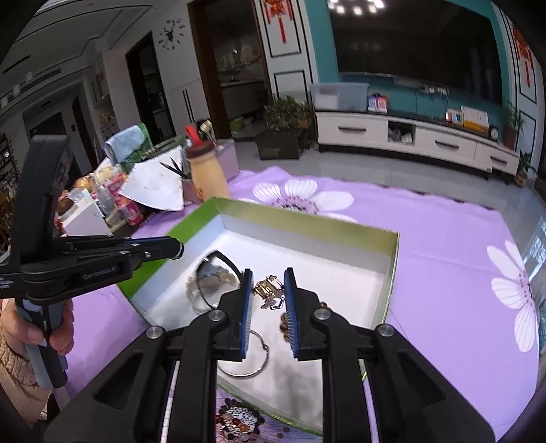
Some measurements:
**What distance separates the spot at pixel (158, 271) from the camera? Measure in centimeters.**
It's about 26.0 centimeters away.

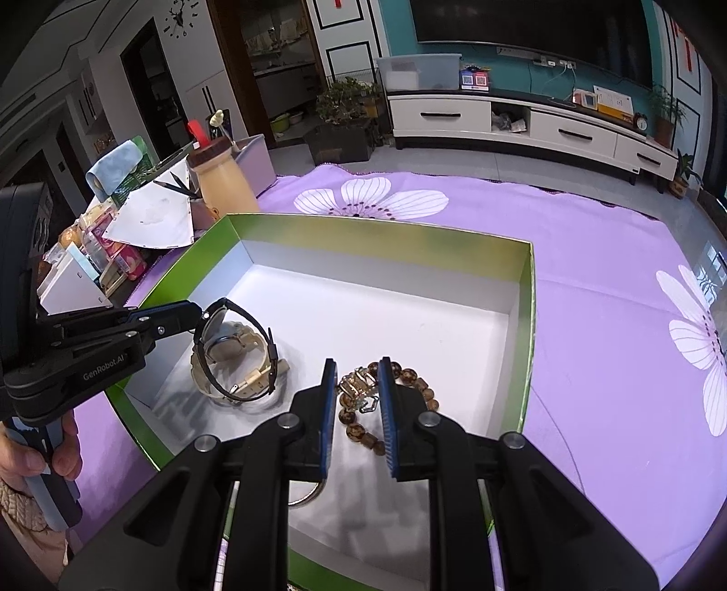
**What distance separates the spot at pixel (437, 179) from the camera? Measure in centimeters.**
It's about 36.9 centimeters away.

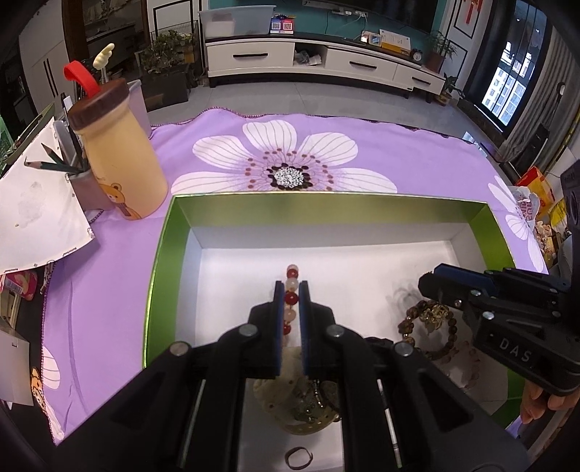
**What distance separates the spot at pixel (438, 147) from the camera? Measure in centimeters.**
It's about 33.2 centimeters away.

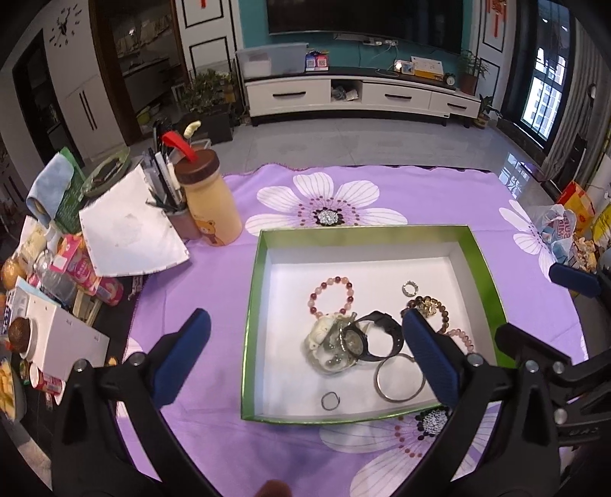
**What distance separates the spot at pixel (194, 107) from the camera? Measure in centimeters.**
It's about 144.6 centimeters away.

